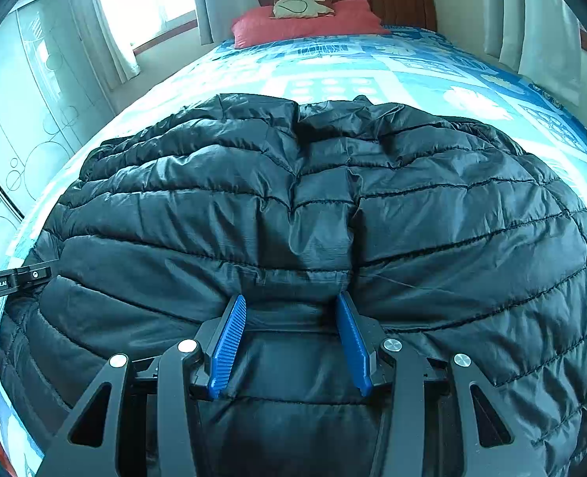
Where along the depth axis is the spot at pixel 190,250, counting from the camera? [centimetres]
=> 12.2 centimetres
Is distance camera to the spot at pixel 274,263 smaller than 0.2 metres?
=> Yep
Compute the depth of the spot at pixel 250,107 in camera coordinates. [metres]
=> 0.164 metres
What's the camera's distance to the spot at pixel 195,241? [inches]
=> 4.8 inches
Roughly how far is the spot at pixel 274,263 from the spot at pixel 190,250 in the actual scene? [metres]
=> 0.046 metres
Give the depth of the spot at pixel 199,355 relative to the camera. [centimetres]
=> 6.9 centimetres
